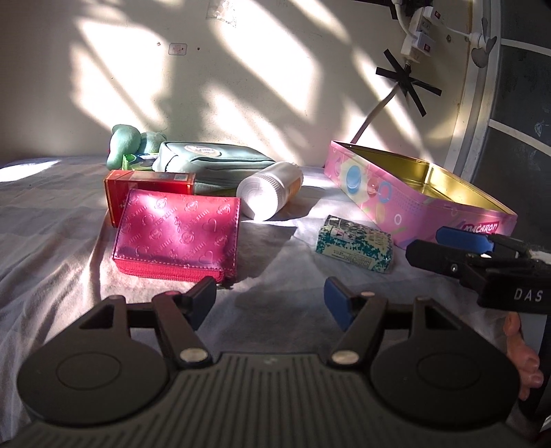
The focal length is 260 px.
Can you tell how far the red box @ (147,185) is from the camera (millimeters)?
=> 210 millimeters
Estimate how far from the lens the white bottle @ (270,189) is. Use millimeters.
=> 268 millimeters
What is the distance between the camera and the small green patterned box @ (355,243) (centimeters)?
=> 23.1 centimeters
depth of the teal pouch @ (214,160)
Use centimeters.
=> 29.1 centimeters
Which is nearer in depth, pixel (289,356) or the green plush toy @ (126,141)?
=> pixel (289,356)
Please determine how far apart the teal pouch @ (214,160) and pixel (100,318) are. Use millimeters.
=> 242 millimeters
